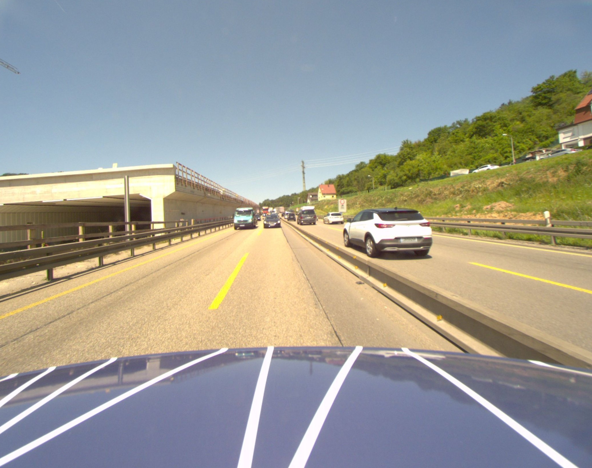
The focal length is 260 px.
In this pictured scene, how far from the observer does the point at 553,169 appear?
102 ft

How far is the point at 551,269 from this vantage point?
7.50 meters

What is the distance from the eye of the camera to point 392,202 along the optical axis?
182ft

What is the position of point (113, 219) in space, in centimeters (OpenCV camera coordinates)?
(-3042, -239, 4030)

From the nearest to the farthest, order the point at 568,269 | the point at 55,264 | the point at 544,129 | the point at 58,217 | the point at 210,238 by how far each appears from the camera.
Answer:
1. the point at 55,264
2. the point at 568,269
3. the point at 210,238
4. the point at 58,217
5. the point at 544,129

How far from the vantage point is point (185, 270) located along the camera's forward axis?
7836 millimetres

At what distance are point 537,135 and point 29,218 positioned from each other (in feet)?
321

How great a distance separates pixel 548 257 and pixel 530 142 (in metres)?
76.6

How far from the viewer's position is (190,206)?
29.5 m

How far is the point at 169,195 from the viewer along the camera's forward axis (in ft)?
73.0

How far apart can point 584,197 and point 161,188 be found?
3550 cm

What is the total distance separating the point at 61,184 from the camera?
2130 cm

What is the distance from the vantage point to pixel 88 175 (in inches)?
845

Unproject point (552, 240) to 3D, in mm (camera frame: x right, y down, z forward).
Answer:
(9136, 170, 10444)

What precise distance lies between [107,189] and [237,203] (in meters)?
40.8

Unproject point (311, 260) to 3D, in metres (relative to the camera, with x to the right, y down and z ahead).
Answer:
(0.46, 0.89, 9.19)

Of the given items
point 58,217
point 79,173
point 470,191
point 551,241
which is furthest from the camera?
point 470,191

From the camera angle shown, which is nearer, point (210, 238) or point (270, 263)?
point (270, 263)

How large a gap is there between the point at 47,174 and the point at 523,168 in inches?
2145

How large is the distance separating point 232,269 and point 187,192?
20.5m

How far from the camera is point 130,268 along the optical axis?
8379mm

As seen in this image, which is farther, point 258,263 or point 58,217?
point 58,217

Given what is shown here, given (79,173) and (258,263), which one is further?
(79,173)
